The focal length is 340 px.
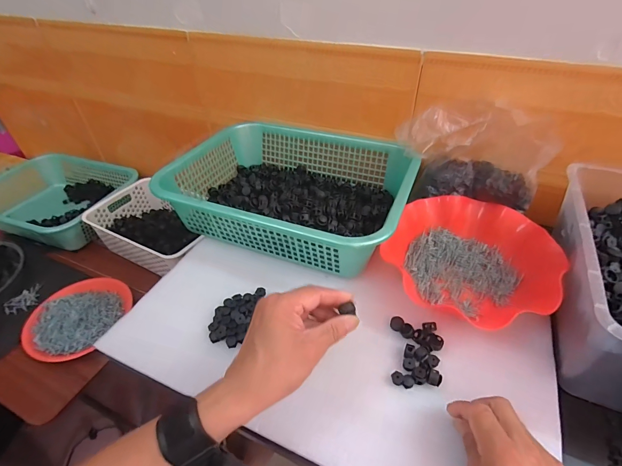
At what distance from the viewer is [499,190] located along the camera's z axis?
0.498 m

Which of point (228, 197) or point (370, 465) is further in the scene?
point (228, 197)

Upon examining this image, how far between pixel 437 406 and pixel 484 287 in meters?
0.187

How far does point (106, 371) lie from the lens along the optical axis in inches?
34.42

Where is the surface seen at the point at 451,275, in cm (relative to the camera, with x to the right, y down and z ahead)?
(20.3, 6.1, 48.5)

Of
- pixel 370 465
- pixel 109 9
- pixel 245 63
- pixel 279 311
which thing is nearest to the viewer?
pixel 279 311

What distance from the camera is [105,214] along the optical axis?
85.0 centimetres

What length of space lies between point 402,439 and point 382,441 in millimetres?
20

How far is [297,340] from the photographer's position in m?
0.293

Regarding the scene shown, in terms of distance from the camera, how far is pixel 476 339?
411mm

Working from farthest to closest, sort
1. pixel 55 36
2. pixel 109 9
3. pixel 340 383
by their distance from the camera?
pixel 55 36, pixel 109 9, pixel 340 383

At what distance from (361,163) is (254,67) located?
0.907ft

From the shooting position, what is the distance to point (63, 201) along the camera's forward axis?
1.018 meters

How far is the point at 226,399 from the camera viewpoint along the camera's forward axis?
0.275 meters

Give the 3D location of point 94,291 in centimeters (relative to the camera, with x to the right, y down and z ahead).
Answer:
(-47.6, 12.9, 74.1)

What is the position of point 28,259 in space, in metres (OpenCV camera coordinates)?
(-0.664, 0.062, 0.792)

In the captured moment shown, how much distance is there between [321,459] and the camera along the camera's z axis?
13.04 inches

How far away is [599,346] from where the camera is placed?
0.315 metres

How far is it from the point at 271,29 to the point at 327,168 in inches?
20.95

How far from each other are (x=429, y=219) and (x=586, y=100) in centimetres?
26.5

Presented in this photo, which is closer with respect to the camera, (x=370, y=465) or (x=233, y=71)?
(x=370, y=465)

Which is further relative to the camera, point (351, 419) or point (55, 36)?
point (55, 36)

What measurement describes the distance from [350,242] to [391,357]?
0.143 m
